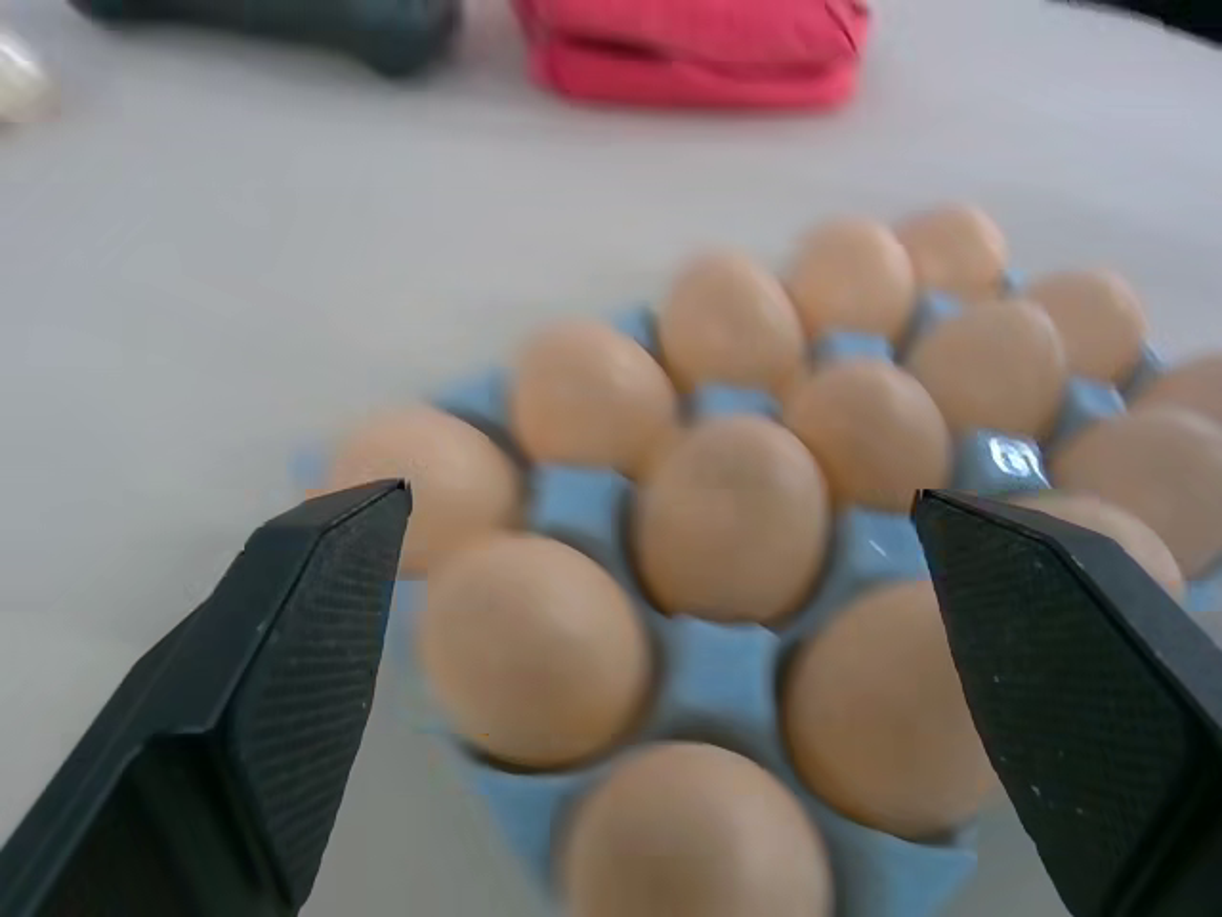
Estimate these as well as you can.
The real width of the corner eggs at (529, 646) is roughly 4 cm.
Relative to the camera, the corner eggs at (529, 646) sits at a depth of 12 cm.
